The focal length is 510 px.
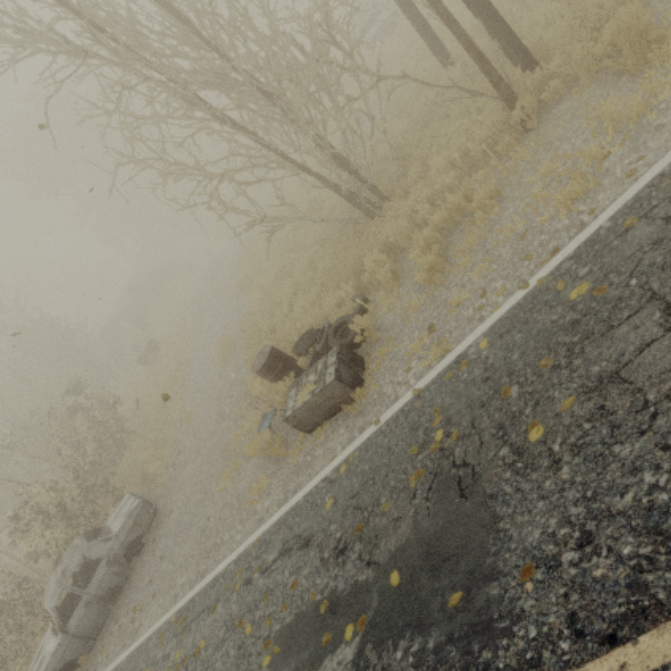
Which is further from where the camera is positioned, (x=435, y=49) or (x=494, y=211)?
(x=435, y=49)

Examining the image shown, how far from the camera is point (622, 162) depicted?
5504 mm

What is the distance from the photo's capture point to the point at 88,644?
10.7 metres

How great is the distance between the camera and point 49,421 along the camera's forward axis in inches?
690

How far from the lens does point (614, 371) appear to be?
3.81 meters

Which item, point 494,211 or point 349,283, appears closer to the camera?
point 494,211

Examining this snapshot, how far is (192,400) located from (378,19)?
51.0 feet

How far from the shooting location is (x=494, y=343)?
531 cm

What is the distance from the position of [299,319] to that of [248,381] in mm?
2555

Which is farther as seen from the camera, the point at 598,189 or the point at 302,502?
the point at 302,502

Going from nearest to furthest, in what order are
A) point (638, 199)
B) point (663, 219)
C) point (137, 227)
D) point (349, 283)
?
point (663, 219)
point (638, 199)
point (349, 283)
point (137, 227)

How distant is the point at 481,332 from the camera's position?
5635mm

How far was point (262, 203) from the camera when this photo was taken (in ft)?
80.5

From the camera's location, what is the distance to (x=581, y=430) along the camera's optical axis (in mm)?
3751

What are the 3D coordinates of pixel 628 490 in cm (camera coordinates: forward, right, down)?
(317, 200, 106)

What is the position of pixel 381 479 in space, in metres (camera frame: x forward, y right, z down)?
(5.55, 0.53, 1.64)

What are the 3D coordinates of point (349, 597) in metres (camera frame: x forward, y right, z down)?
(4.85, 0.15, 2.63)

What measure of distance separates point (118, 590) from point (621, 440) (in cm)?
1129

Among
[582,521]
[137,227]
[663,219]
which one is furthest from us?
[137,227]

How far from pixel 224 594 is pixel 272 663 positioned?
6.58 feet

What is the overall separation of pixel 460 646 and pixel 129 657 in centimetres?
741

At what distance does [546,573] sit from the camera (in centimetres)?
332

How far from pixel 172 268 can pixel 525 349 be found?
34.3 m
